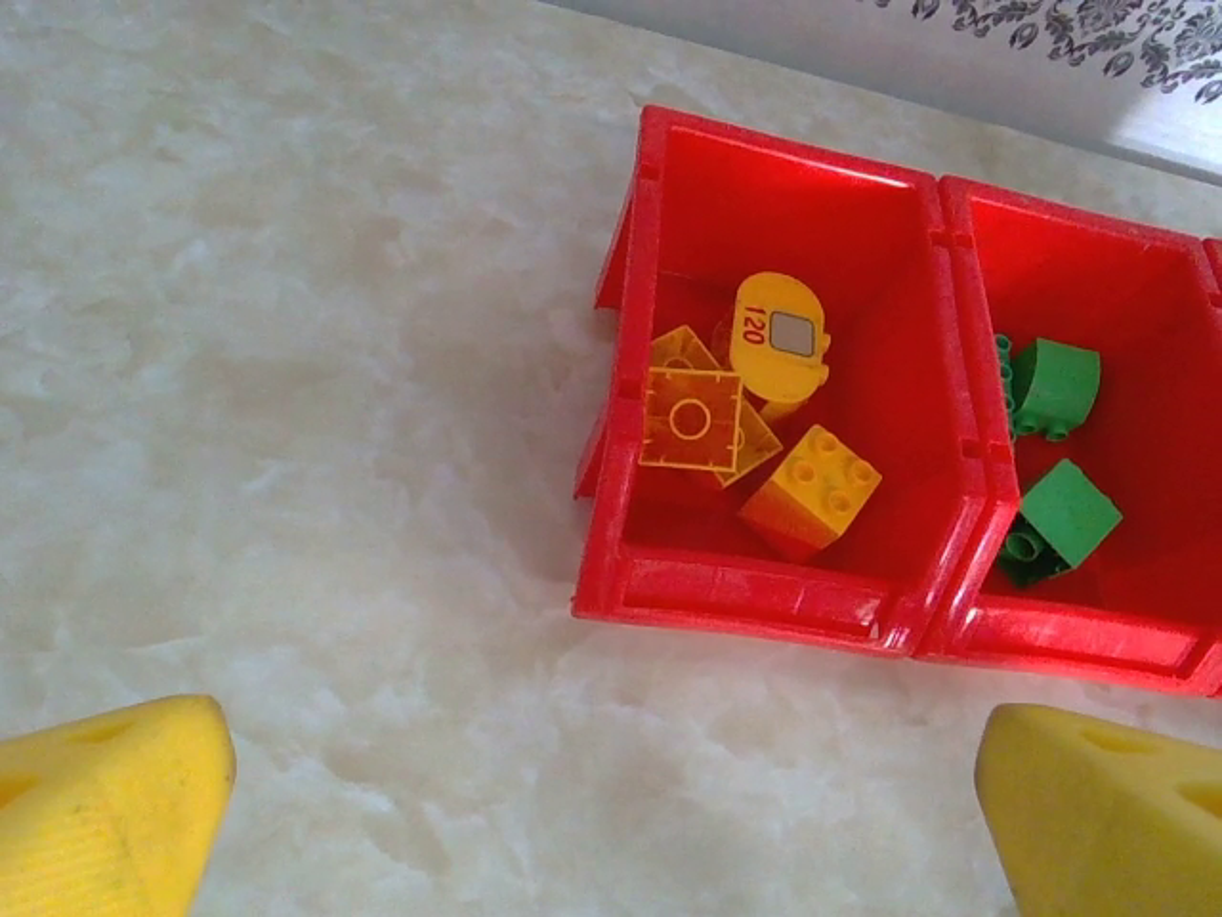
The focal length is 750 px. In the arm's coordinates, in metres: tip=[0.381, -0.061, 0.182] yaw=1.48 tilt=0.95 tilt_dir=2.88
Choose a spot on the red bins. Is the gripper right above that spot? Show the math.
Red bins: at (745, 587)
Where the gripper would land: (478, 806)
Gap right in the image ≈ 0.077 m
Gap up in the image ≈ 0.066 m
Image right, in the arm's axes = (cos(yaw), sin(yaw)) = (cos(1.48), sin(1.48)) = (0.091, 0.996)
Image up, in the arm's axes = (-sin(yaw), cos(yaw)) = (-0.996, 0.091)
Move = gap right × image right + gap up × image up = 0.077 × (0.091, 0.996) + 0.066 × (-0.996, 0.091) = (-0.059, 0.083) m
Goal = tip + move = (0.381, -0.061) + (-0.059, 0.083) = (0.322, 0.022) m
Length of the move = √((-0.059)² + 0.083²) = 0.102 m
Lined up (within 0.02 m)? 0.102 ≥ 0.02, so no
